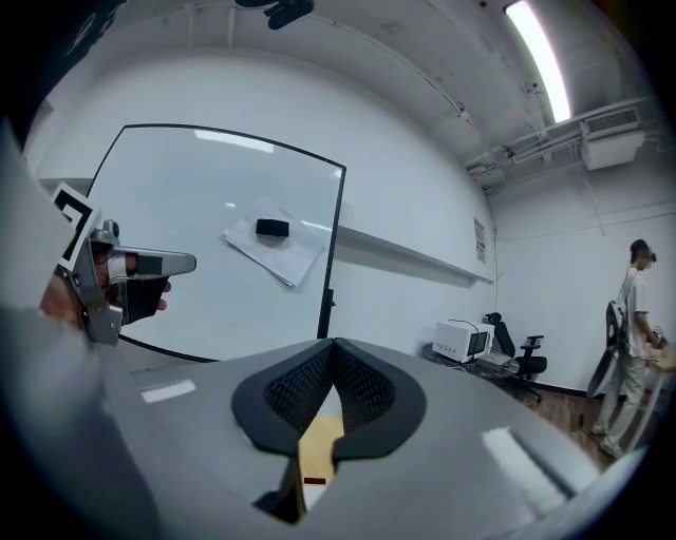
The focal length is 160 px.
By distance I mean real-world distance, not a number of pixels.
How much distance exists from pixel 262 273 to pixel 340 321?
61.8cm

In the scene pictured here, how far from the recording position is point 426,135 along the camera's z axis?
147.7cm

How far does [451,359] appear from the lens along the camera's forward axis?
95.3cm

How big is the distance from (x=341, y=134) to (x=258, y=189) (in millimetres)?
829

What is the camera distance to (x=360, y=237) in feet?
3.30

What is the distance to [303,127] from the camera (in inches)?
32.33

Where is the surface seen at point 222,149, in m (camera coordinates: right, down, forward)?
(-0.467, -0.473, 0.472)

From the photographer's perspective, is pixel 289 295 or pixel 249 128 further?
pixel 249 128

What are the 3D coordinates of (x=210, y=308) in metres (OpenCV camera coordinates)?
(-0.427, 0.141, 0.443)

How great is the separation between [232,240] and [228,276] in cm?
12.3

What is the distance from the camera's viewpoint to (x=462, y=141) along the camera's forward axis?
151.0 centimetres

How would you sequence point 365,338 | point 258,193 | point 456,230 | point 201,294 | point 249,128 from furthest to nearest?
point 456,230, point 365,338, point 249,128, point 258,193, point 201,294

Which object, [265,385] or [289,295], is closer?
[265,385]

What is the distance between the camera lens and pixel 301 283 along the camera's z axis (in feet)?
1.91

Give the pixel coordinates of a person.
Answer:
[636, 317]

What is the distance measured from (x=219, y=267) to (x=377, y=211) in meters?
0.91

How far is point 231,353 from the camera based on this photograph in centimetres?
45.8

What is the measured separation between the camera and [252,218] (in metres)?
0.52
